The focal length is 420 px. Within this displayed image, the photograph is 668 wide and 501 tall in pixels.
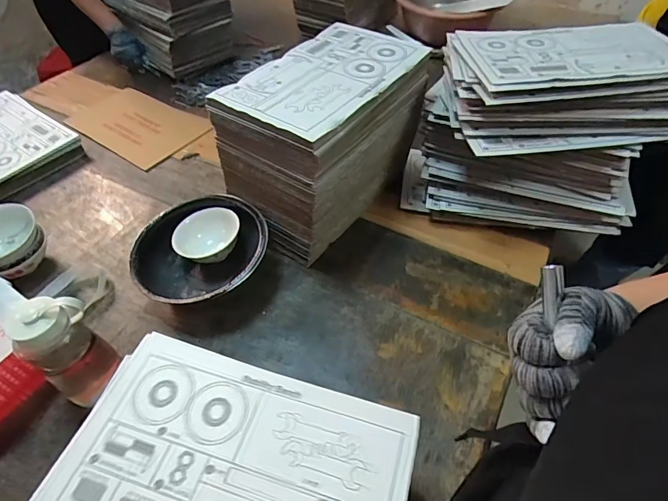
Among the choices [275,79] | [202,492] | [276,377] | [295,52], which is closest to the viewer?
[202,492]

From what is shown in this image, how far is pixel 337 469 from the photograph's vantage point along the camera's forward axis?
469 millimetres

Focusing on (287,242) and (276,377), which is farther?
(287,242)

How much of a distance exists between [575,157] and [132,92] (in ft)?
3.98

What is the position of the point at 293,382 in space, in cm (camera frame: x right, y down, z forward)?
(-5.2, 16.8, 53.4)

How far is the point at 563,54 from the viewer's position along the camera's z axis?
77.2cm

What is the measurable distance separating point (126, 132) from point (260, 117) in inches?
27.27

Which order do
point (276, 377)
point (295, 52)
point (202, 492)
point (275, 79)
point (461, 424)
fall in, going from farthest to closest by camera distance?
point (295, 52), point (275, 79), point (461, 424), point (276, 377), point (202, 492)

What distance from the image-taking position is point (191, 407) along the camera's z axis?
51.4cm

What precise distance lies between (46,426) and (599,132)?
104.5 cm

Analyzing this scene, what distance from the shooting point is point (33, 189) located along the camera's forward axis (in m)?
1.01

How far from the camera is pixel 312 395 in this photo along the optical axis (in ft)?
1.72

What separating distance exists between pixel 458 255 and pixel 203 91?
0.96m

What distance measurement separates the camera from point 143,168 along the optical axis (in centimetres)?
106.5

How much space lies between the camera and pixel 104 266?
0.87 metres

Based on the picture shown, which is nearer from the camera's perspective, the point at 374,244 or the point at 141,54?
the point at 374,244

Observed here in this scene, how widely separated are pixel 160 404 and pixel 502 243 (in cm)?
70.3

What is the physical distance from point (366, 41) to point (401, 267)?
45.9 cm

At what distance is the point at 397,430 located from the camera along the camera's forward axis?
493 mm

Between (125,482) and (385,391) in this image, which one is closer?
(125,482)

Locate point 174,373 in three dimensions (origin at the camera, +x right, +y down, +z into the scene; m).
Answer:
(-0.206, 0.159, 0.543)

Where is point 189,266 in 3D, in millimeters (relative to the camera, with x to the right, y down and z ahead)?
(-282, 30, 819)

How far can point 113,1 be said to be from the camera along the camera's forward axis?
134.1 centimetres
